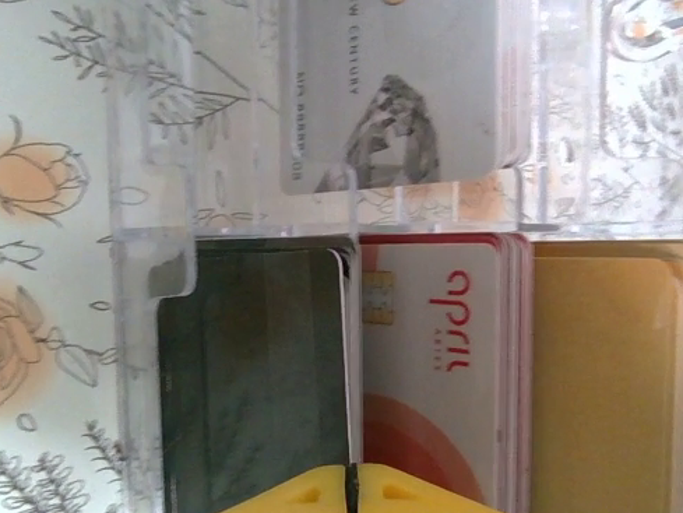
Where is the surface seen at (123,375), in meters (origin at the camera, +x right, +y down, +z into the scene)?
(-0.053, 0.029, 0.132)

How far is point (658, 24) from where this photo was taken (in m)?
0.325

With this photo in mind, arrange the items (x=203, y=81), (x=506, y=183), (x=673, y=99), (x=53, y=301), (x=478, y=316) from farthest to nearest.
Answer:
(x=673, y=99), (x=506, y=183), (x=203, y=81), (x=53, y=301), (x=478, y=316)

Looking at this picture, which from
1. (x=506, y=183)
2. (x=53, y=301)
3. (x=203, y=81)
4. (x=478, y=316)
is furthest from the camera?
(x=506, y=183)

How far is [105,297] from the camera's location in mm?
130

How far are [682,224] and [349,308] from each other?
1.112 feet

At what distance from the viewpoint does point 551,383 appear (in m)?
0.108

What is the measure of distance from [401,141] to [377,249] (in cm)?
2.2

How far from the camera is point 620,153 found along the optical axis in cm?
29.8

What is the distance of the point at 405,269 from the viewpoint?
11.0 centimetres

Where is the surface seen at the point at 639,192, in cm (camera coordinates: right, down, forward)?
(17.1, -3.7, 31.3)

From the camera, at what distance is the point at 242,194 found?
0.152m

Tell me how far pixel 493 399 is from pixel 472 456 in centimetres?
1.2

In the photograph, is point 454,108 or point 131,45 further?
point 131,45

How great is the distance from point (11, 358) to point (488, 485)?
0.103 m

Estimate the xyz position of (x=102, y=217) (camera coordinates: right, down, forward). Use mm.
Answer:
(-56, -9, 129)

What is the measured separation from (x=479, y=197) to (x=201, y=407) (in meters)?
0.142

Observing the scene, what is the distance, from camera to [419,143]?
0.107 metres

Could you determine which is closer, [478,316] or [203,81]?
[478,316]

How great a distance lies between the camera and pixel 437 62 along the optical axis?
4.11 inches

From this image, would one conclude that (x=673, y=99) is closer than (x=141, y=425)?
No

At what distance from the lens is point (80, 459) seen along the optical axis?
12.6cm
